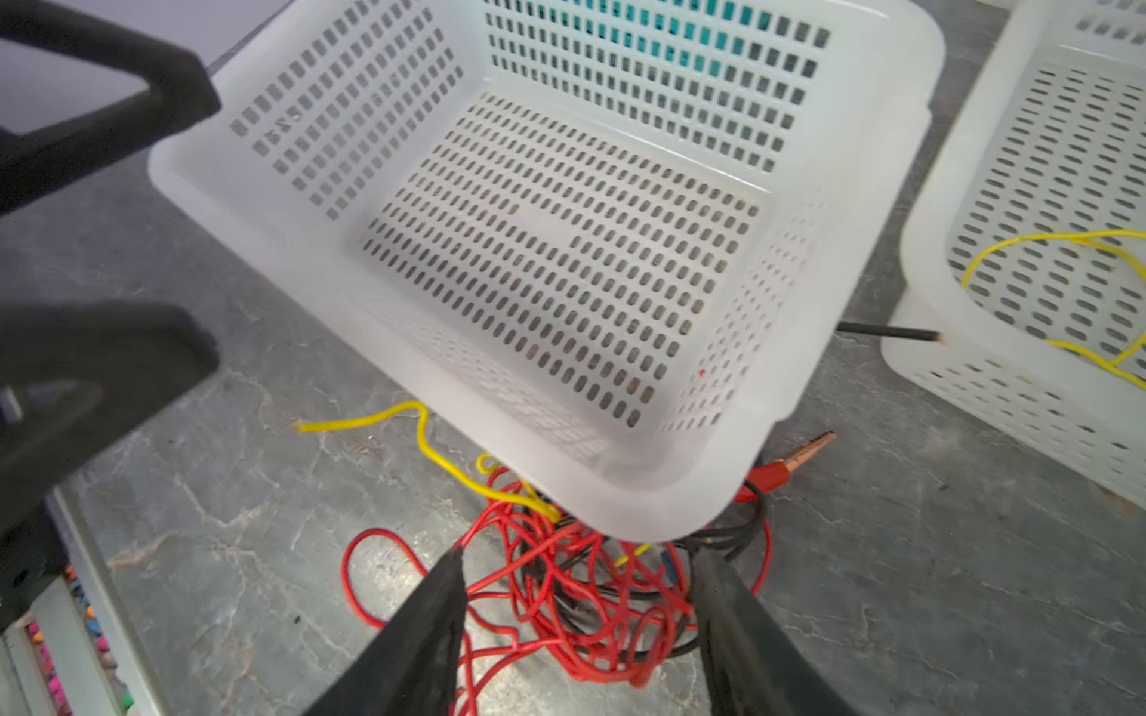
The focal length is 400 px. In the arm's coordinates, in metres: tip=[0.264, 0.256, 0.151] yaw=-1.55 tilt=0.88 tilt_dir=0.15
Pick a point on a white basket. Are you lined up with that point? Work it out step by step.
White basket: pixel (570, 202)
Going straight down, the gripper lands at: (609, 548)
Gap right in the picture ≈ -0.021 m
Gap up in the picture ≈ 0.218 m
Picture right, in the arm's axes = (cos(yaw), sin(yaw)) = (cos(-1.55), sin(-1.55)) = (0.021, -1.000)
Picture up, in the arm's axes = (-sin(yaw), cos(yaw)) = (1.000, 0.021)
Move = gap right × picture right + gap up × picture up = -0.021 × (0.021, -1.000) + 0.218 × (1.000, 0.021) = (0.218, 0.026) m
Goal = tip + move = (0.264, 0.256) + (0.218, 0.026) = (0.482, 0.282) m
Length of the move = √(0.218² + 0.026²) = 0.220 m
Lined up (within 0.02 m)? 0.220 ≥ 0.02, so no
